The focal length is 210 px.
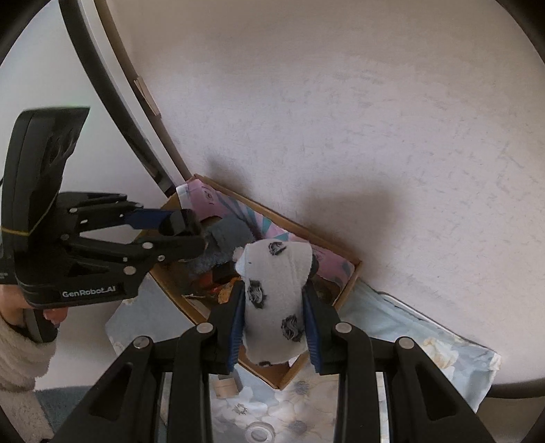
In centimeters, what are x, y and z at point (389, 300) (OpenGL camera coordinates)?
(16.7, -11.1, -25.5)

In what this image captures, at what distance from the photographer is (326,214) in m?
0.219

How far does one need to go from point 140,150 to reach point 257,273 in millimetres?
382

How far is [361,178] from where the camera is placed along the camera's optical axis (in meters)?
0.153

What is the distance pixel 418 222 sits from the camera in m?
0.145

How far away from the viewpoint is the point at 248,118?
18.5 centimetres

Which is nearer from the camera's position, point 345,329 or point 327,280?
point 345,329

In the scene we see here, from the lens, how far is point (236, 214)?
0.344 m

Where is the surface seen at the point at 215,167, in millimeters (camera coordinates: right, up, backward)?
(-84, 80, -303)

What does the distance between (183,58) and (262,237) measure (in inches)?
10.62

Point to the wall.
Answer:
(341, 117)

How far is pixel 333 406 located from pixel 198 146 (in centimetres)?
42.5

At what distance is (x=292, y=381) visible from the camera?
0.769 ft

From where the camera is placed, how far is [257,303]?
0.103 metres

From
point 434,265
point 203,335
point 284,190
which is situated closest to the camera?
point 203,335

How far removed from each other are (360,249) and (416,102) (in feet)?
0.566

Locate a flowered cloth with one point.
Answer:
[438, 350]

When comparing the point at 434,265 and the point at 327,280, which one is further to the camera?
the point at 327,280

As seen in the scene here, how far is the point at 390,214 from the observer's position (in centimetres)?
16.2
